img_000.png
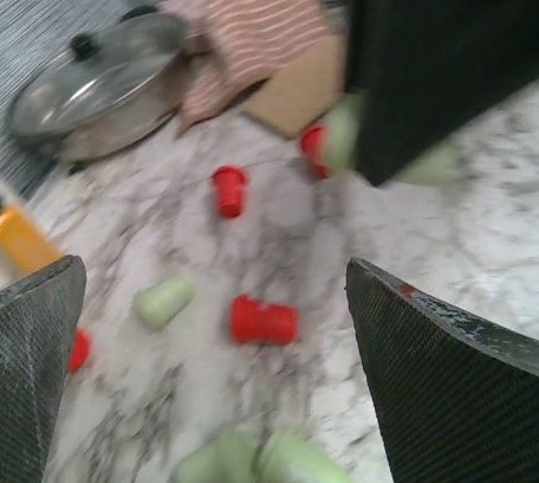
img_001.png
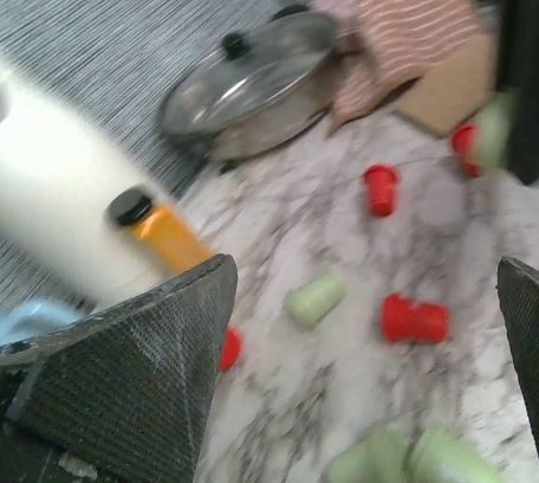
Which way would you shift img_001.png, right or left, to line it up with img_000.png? Left
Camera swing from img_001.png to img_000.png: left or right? Right
